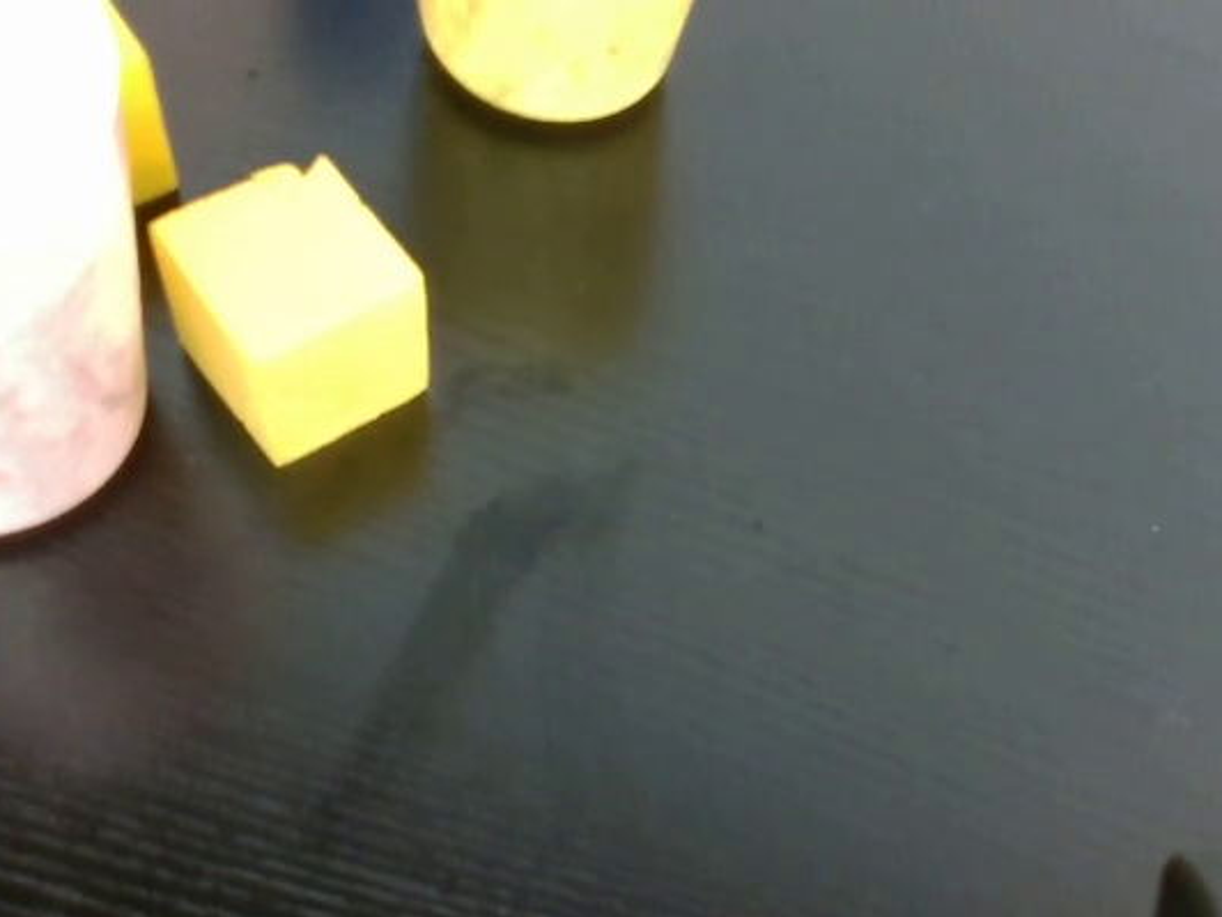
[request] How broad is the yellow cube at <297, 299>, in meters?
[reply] Approximately 0.049 m.
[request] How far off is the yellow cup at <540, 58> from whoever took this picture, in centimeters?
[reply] Maybe 32.4 cm.
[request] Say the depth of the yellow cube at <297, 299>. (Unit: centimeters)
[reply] About 26.2 cm from the camera.
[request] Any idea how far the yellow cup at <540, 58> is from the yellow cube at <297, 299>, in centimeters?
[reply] Around 9.9 cm.
